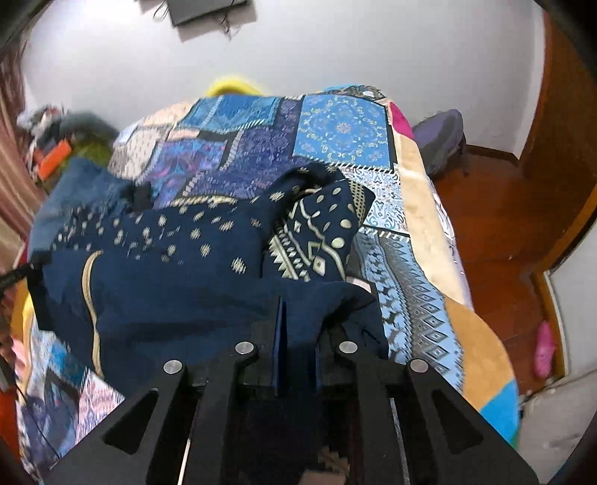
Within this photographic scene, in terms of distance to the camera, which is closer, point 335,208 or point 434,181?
point 335,208

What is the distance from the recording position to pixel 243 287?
0.143m

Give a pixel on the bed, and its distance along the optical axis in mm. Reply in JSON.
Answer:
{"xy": [414, 299], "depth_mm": 185}

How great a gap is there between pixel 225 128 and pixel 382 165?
335mm

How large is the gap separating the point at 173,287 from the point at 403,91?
4.585ft

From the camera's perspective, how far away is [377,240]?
0.964ft

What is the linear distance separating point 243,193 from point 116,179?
0.881ft

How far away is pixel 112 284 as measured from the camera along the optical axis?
145mm

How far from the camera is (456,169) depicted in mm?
1082

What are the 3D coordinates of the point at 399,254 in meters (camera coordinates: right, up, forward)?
(0.139, -0.010, 0.273)

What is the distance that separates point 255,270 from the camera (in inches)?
6.44

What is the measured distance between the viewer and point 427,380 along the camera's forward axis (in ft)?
0.175

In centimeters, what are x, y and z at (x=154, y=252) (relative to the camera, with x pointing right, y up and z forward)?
(-13.2, -0.5, 19.6)

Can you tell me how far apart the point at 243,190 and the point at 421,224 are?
0.944ft

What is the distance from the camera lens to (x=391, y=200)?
1.172ft

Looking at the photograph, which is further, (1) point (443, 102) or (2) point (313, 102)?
(1) point (443, 102)

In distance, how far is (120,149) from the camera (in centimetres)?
41.5

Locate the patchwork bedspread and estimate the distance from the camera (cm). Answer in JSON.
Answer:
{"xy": [336, 126], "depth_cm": 42.8}
